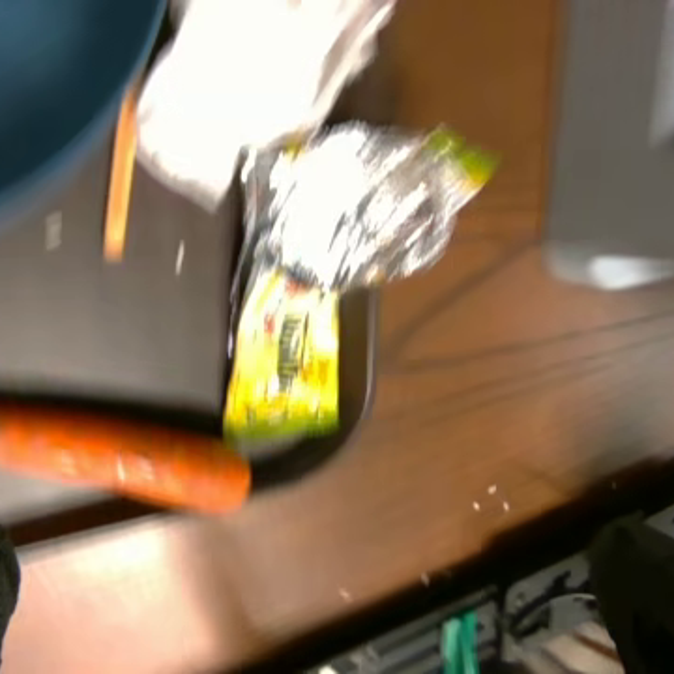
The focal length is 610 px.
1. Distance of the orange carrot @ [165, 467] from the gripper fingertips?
5.9 inches
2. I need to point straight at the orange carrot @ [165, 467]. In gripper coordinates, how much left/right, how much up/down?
left 2.1 inches and down 3.0 inches
